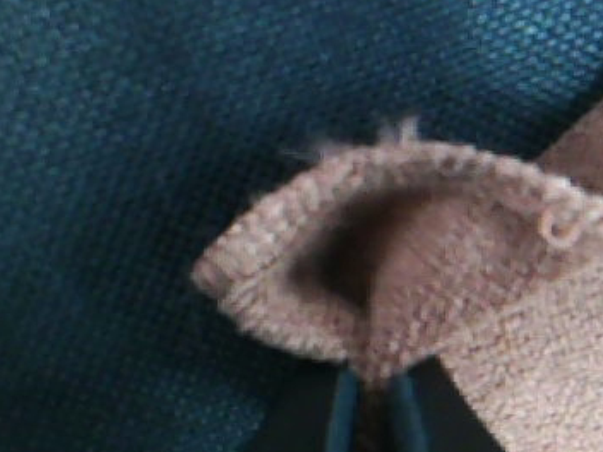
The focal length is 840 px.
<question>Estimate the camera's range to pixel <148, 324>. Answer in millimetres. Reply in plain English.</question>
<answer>The depth of pixel <148, 324> is 112mm.</answer>
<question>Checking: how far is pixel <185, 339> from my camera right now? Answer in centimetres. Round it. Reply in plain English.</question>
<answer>Seen from the camera, pixel <185, 339> lies at a depth of 11cm.</answer>
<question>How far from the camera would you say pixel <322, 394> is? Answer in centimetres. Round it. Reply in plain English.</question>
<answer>The distance between the lens and pixel <322, 394> is 10cm.</answer>
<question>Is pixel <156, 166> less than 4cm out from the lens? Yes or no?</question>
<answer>No</answer>
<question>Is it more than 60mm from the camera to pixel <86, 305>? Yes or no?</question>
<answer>Yes</answer>
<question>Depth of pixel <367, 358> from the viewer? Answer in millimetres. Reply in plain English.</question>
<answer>The estimated depth of pixel <367, 358> from the camera is 106mm.</answer>
